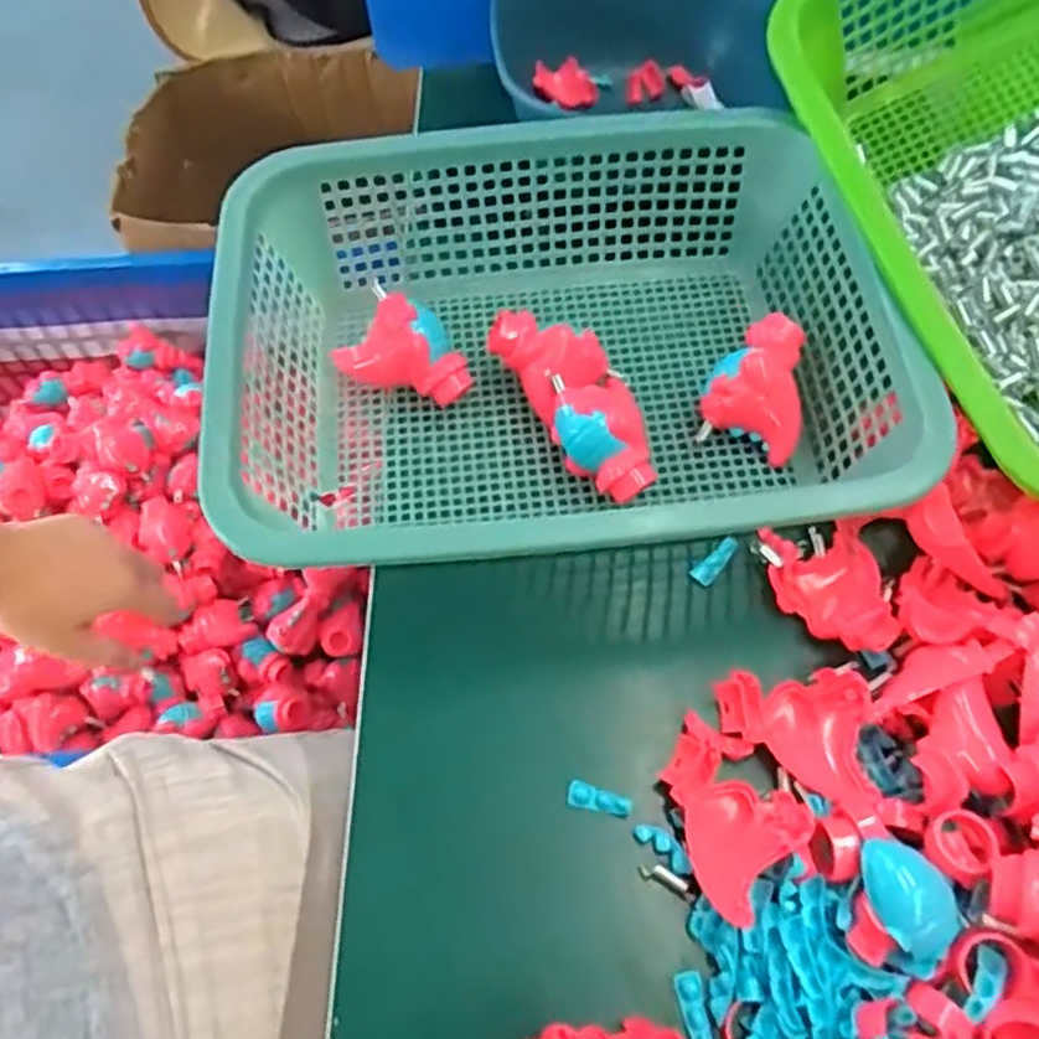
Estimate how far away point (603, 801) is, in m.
0.381
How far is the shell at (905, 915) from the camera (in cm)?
33.0
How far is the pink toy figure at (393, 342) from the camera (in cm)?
48.4
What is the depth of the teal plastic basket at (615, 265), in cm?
45.6
